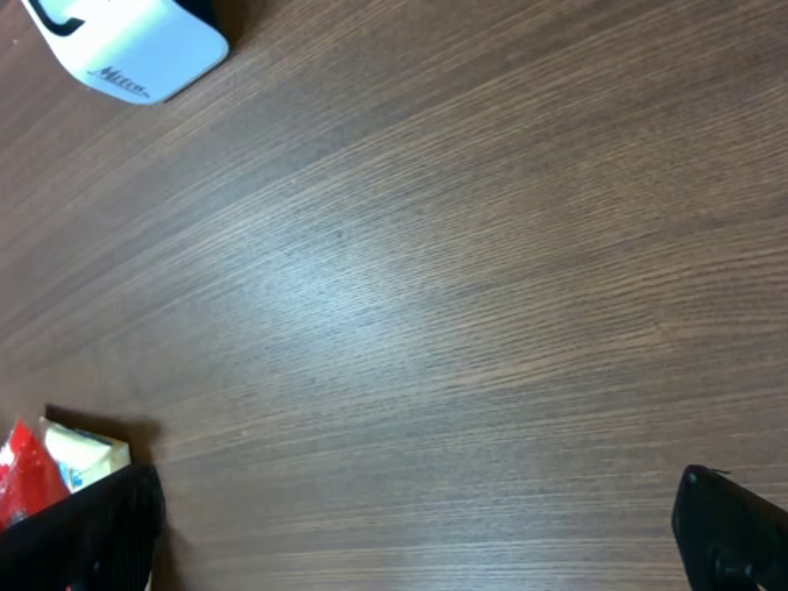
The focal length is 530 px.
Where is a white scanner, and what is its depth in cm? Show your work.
Position in the image: (137, 46)
Edges: (54, 52), (227, 52)
Span in pixels = 227 - 54 = 173 px
Physical span: about 9.5 cm
Depth = focal length * physical span / span in pixels = 530 * 9.5 / 173 = 29.1 cm
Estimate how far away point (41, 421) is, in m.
0.457
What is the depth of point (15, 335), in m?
0.464
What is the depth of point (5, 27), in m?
0.421
